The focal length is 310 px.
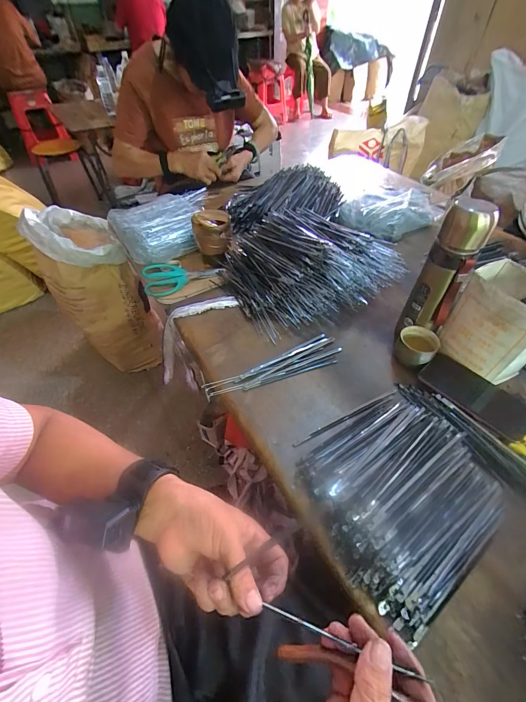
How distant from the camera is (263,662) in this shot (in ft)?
0.924

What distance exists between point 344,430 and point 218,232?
473 millimetres

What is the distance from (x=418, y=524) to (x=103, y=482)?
34.4 cm

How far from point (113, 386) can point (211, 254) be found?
0.856 metres

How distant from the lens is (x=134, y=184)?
199.3 cm

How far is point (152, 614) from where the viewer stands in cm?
29.1

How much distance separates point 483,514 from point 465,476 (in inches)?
1.75

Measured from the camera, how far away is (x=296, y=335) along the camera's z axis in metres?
0.582

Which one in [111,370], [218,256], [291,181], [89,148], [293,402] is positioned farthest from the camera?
[89,148]

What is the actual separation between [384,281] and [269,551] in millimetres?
559

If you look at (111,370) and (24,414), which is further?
(111,370)

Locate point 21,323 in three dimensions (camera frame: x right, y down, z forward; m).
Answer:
(-1.174, -0.132, 1.491)

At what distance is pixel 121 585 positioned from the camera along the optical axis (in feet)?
0.929

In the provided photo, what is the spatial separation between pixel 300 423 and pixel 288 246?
1.159 feet

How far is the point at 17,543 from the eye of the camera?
207 mm

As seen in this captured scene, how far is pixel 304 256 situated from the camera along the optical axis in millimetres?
588

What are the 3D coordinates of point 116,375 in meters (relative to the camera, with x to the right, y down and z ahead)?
(-0.615, 0.104, 1.286)

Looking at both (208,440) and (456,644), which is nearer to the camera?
(456,644)

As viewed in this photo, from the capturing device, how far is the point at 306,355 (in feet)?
1.806

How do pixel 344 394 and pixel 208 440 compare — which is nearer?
pixel 344 394

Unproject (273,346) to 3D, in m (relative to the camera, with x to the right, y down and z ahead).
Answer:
(0.019, -0.008, 0.561)

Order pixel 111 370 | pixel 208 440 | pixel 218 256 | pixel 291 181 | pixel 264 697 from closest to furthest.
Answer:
1. pixel 264 697
2. pixel 218 256
3. pixel 291 181
4. pixel 208 440
5. pixel 111 370

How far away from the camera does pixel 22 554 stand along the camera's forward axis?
0.207m
